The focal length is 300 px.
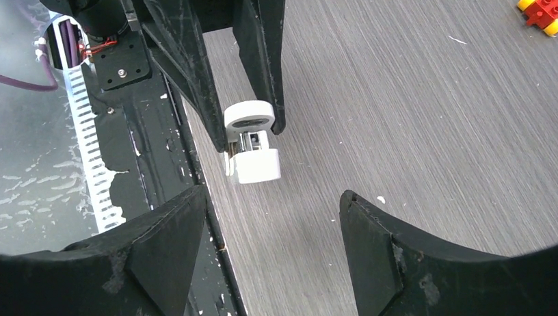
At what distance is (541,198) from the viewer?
0.34 m

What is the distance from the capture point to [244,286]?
335 millimetres

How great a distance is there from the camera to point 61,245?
350 mm

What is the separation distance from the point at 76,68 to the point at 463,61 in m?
0.53

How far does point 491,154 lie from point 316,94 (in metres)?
0.23

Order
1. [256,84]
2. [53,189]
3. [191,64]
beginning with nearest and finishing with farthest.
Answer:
1. [191,64]
2. [256,84]
3. [53,189]

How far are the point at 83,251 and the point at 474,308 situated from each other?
0.08 m

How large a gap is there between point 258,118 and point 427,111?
29.8 centimetres

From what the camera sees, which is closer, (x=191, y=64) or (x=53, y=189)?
(x=191, y=64)

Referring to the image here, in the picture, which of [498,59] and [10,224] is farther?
[498,59]

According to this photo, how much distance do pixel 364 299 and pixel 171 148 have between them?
12.68 inches

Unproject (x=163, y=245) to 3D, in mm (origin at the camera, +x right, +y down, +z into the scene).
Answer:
(-36, 28, 92)

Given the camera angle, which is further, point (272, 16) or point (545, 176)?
point (545, 176)

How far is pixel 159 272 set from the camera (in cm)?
8.9

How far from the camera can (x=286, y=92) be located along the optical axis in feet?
1.27

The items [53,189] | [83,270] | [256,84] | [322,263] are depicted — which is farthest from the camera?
[53,189]

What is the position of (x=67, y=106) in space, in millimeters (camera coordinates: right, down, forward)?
(-283, -69, 390)

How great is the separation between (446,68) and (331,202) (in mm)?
233

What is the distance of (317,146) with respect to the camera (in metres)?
0.37

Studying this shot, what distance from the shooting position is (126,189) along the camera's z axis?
0.36 m

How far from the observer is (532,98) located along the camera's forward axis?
371 mm

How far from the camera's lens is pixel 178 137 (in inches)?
14.85

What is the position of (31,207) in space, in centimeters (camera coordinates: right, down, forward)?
(-30.7, 6.2, 36.1)
